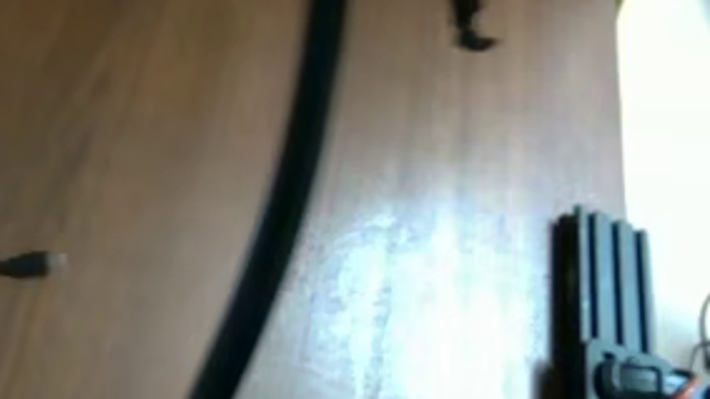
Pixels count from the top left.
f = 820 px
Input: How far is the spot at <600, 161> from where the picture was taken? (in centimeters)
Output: About 63.3 centimeters
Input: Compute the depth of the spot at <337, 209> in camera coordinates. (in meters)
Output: About 0.505 meters
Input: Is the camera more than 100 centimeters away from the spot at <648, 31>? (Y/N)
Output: Y
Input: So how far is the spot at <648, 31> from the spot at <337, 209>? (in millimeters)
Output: About 1899 millimeters
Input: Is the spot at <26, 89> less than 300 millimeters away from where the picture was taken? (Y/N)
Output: N
